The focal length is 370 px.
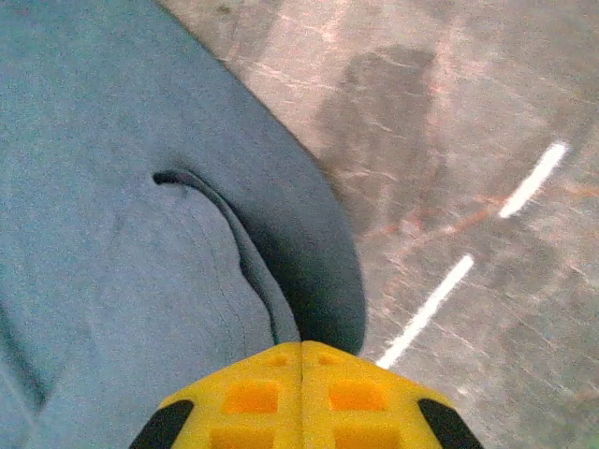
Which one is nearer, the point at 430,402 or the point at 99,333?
the point at 430,402

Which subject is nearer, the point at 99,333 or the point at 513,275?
the point at 513,275

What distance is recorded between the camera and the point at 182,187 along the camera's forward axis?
146 mm

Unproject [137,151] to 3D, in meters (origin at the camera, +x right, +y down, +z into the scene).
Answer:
(-0.067, -0.028, 0.146)

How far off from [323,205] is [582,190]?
0.302 ft

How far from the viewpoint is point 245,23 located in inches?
5.20

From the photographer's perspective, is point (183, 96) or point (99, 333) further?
point (99, 333)

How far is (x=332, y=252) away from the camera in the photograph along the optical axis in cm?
13.9

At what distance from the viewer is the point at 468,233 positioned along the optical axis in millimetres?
142

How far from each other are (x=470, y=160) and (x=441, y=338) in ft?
0.257

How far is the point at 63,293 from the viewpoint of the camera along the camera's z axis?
0.176 m

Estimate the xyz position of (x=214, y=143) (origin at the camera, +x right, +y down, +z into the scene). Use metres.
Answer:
(-0.034, -0.030, 0.139)

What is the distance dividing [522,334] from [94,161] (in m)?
0.192

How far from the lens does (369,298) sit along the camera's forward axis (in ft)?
0.526

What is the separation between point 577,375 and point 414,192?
106 millimetres

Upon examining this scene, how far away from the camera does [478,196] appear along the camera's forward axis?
136mm

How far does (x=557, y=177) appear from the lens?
0.129m

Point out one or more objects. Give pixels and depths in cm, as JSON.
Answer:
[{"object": "slate-blue t-shirt", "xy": [122, 233], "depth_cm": 15.7}]
